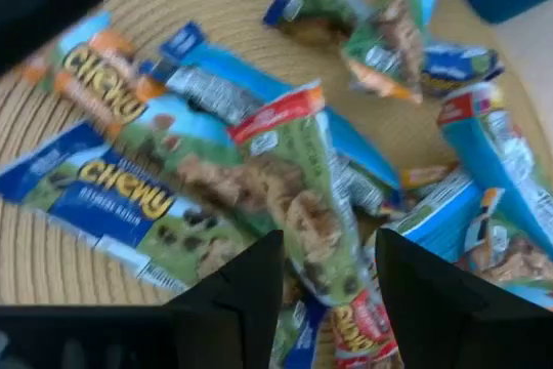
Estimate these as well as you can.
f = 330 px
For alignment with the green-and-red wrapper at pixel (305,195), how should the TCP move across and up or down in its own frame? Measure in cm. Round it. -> left by 1 cm, then up by 1 cm
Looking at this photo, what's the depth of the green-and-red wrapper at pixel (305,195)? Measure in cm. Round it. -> 13 cm
